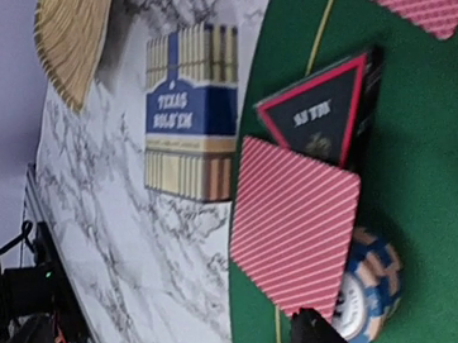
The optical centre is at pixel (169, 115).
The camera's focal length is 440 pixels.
Tell me where the red-backed card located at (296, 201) is, measured from the fingertips: x, y, z in cm, camera axes x right, y down, z forward.
(4.7, -1.9, 6.6)
